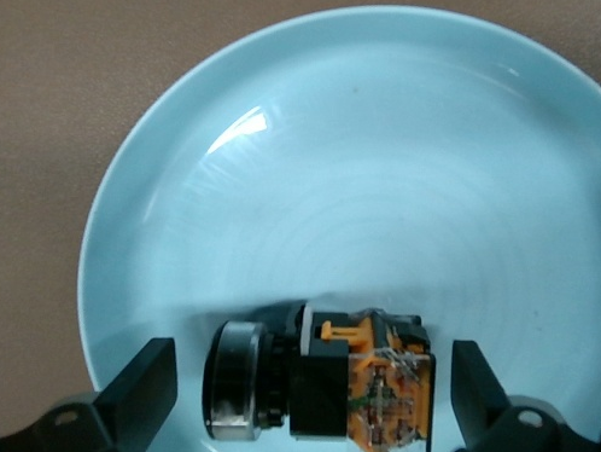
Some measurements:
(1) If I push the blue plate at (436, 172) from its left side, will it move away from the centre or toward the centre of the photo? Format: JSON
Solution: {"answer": "away from the centre"}
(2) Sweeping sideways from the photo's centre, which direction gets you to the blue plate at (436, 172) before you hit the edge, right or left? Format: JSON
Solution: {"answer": "right"}
